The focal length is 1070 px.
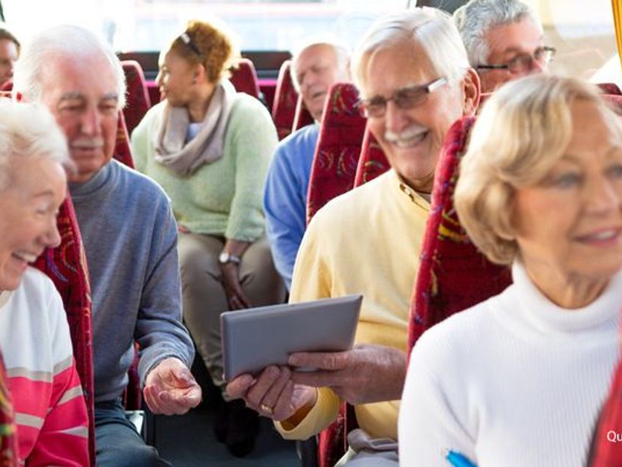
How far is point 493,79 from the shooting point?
2.96 m

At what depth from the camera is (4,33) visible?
4.65 meters

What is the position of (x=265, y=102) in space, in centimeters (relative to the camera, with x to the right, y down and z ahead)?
(-22, -65, 535)

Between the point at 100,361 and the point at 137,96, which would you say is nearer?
the point at 100,361

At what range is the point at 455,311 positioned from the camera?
1.47 meters

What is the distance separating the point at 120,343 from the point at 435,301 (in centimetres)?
90

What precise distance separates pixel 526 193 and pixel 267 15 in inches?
220

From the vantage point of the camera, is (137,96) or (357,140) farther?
(137,96)

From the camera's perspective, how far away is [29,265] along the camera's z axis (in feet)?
5.50

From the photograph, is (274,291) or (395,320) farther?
(274,291)

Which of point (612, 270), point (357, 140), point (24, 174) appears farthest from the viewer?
point (357, 140)

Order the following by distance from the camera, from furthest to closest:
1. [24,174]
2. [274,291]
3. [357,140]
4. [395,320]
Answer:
[274,291], [357,140], [395,320], [24,174]

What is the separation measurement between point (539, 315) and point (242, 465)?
2323 millimetres

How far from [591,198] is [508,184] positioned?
0.37 feet

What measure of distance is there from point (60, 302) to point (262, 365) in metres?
0.33

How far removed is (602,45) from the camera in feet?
15.3

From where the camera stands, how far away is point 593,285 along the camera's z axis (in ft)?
4.00

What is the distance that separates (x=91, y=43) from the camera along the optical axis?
218cm

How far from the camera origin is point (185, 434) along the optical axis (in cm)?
366

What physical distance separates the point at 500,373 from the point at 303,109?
2965 mm

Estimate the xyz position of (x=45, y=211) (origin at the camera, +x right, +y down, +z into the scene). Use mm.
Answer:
(-372, -31, 1524)

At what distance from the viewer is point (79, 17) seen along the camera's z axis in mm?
6297

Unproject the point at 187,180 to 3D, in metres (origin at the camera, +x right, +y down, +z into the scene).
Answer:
(-0.45, -0.20, 3.98)
